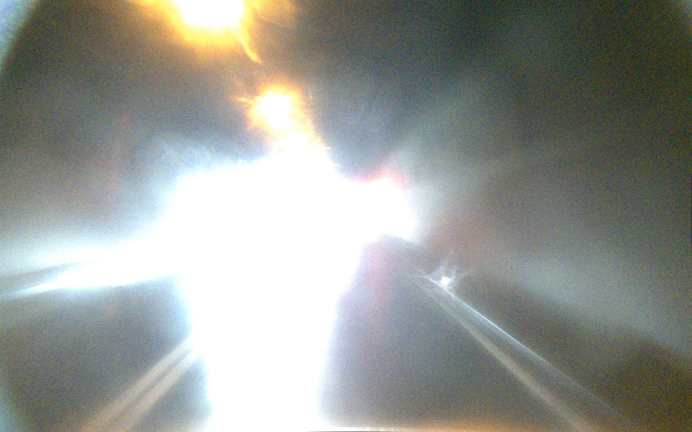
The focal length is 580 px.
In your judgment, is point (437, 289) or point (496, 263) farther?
point (496, 263)

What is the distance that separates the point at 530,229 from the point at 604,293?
3508 millimetres

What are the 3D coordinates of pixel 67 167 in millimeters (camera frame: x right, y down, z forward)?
(-7295, -1110, 14924)

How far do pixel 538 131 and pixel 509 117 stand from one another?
1.44m

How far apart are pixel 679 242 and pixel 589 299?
192 centimetres

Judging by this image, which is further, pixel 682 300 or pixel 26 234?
pixel 26 234

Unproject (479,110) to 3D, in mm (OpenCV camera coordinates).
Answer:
(3004, -2276, 13622)

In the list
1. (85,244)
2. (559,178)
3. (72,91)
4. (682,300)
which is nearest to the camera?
(682,300)

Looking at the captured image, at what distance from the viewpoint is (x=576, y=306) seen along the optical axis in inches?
319

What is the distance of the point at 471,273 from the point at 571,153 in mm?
5067

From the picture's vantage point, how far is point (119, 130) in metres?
17.9

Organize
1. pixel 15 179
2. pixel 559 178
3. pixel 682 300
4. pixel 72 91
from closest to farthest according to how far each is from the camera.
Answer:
pixel 682 300 → pixel 559 178 → pixel 15 179 → pixel 72 91

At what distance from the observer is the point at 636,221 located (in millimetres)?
6943

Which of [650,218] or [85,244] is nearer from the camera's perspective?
[650,218]

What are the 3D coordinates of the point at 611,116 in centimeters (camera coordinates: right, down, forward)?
(338, -119, 755)

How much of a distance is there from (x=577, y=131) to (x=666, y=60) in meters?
2.46

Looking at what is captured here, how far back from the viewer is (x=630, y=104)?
279 inches

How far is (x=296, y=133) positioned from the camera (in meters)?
26.7

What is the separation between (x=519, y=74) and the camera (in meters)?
10.7

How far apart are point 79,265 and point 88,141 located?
10.7 ft

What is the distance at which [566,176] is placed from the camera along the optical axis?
30.6 ft

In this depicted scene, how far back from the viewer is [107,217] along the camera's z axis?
56.4 ft

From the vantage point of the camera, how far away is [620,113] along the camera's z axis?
7.27 metres
